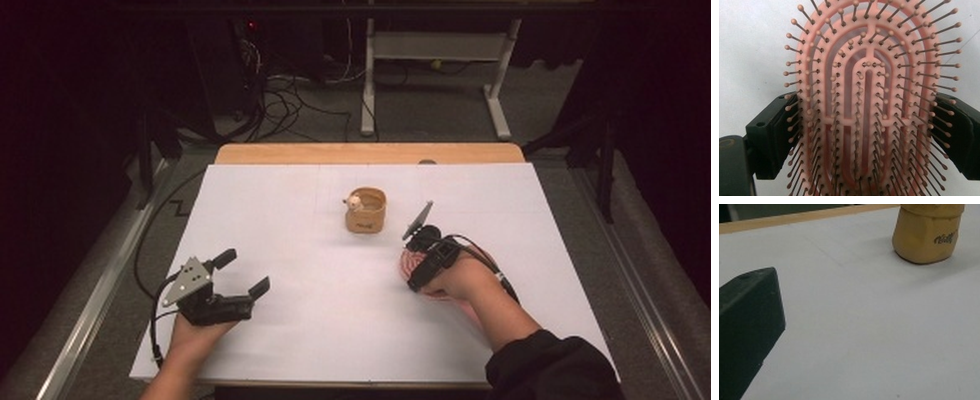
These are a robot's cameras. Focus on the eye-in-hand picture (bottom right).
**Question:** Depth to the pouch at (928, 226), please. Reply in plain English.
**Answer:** 28.4 centimetres or so.

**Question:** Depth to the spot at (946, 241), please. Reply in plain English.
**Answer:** 30.3 centimetres or so.

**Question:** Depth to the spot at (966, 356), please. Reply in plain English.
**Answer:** 19.3 centimetres or so.

